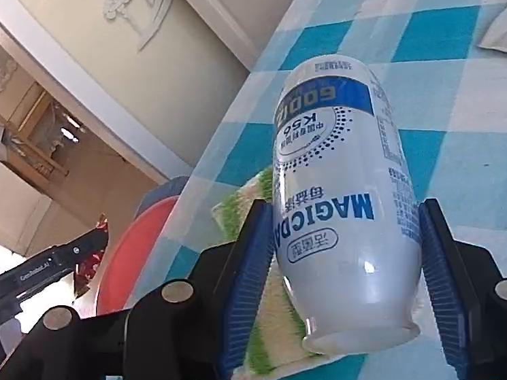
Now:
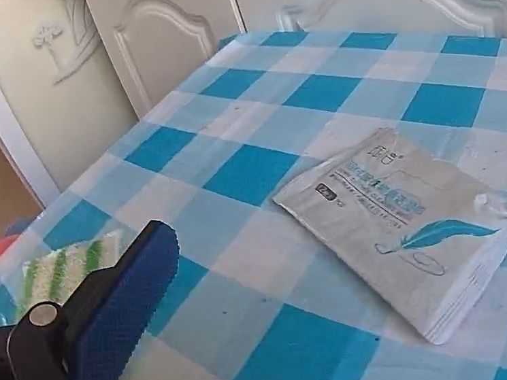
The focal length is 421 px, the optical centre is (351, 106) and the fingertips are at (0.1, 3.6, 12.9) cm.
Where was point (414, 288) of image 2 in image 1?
out of view
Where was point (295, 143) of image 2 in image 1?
out of view
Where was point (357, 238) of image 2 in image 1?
out of view
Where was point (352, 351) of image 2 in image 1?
out of view
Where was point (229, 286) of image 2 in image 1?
[477, 139]
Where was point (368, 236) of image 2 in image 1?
out of view
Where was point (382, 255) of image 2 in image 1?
out of view
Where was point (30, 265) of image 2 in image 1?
[225, 206]
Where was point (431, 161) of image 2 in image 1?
out of view
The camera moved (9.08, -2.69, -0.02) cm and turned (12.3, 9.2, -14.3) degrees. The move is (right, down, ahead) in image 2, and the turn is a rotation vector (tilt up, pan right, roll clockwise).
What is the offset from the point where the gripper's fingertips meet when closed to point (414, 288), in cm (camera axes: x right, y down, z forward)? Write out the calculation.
In image 1: out of view, so can't triangulate
Depth by eye ≈ 18.2 cm
Right of the camera ≈ 3.0 cm
Down from the camera ≈ 8.6 cm
From the fingertips = (right, down, depth) - fingertips = (3.0, 8.6, 18.2) - (0.1, 3.6, 12.9) = (2.9, 5.0, 5.3) cm
Would the fingertips close on that exact spot? no
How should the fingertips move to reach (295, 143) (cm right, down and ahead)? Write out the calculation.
In image 1: out of view, so can't triangulate
Depth by eye ≈ 32.3 cm
Right of the camera = (x - centre x) × depth / focal length = (295 - 351) × 32.3 / 421 = -4.3 cm
Down from the camera = (y - centre y) × depth / focal length = (143 - 106) × 32.3 / 421 = 2.8 cm
From the fingertips = (right, down, depth) - fingertips = (-4.3, 2.8, 32.3) - (0.1, 3.6, 12.9) = (-4.4, -0.8, 19.4) cm
Would the fingertips close on that exact spot? no
